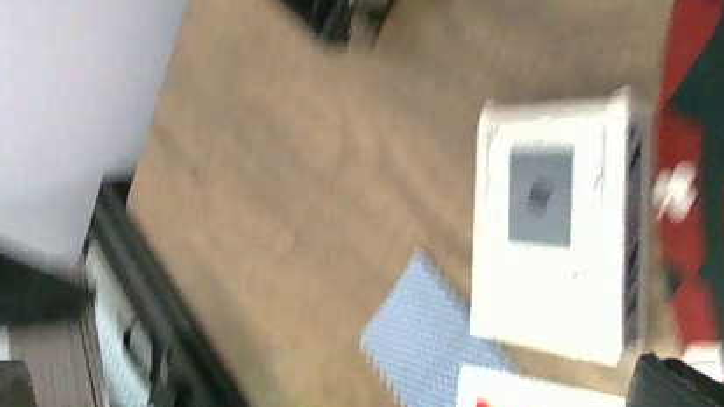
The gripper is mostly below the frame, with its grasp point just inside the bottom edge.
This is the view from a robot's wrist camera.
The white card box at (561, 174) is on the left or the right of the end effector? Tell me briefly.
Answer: The white card box at (561, 174)? right.
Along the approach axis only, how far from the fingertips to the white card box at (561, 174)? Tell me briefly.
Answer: The white card box at (561, 174): 16 centimeters.
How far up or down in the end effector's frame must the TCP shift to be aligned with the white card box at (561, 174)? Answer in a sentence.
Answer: It's 4 centimeters down in the gripper's frame.
